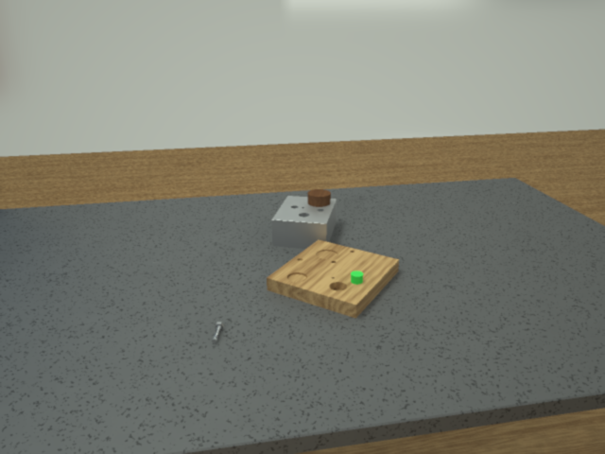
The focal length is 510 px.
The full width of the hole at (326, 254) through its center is 44 mm.
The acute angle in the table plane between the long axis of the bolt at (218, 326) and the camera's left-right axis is 87 deg.
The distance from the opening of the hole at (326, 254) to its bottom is 3 mm.
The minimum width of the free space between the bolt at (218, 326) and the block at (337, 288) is 137 mm.
